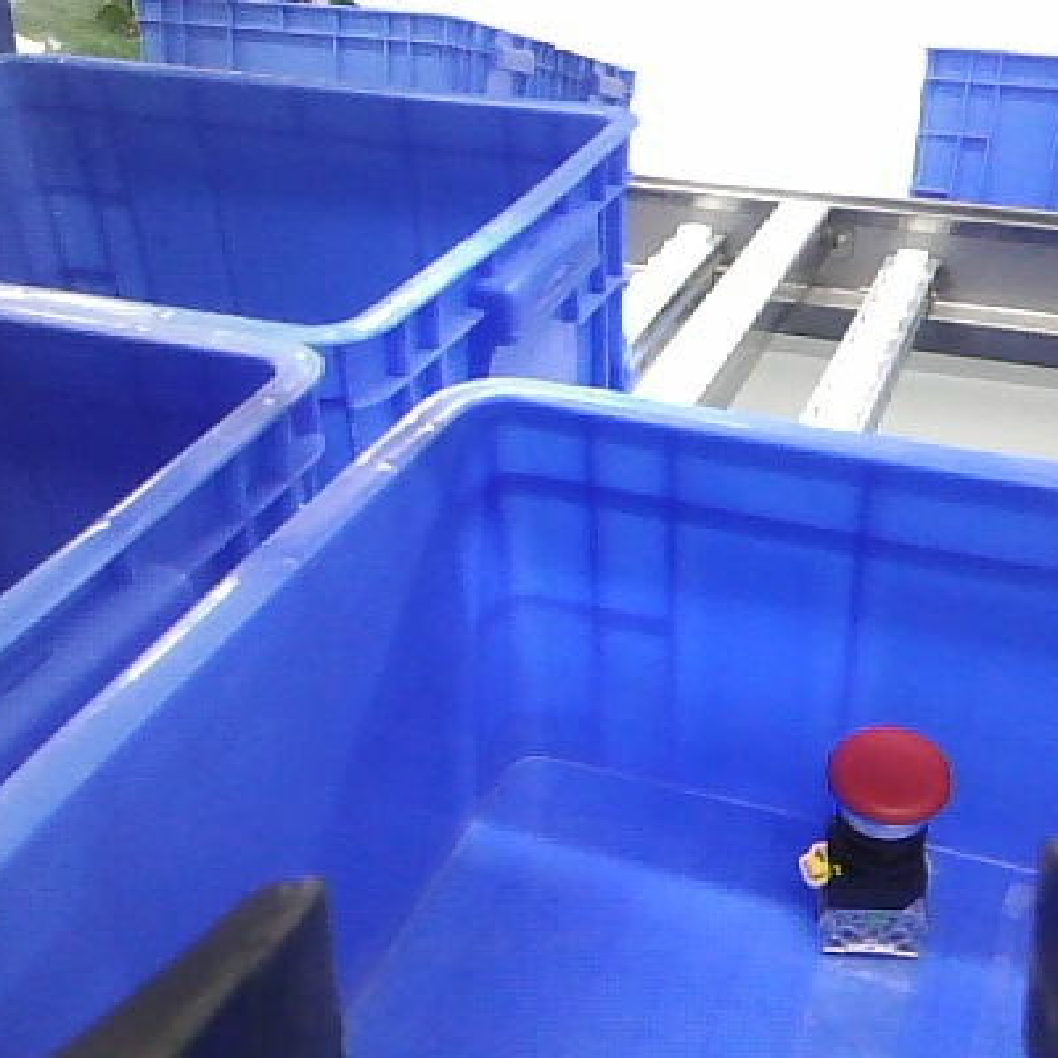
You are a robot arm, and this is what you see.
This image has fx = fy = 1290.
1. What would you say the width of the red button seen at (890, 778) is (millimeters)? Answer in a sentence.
For the red button seen at (890, 778), the width is 36 millimeters.
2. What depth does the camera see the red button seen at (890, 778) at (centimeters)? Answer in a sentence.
The camera is separated from the red button seen at (890, 778) by 38.8 centimeters.
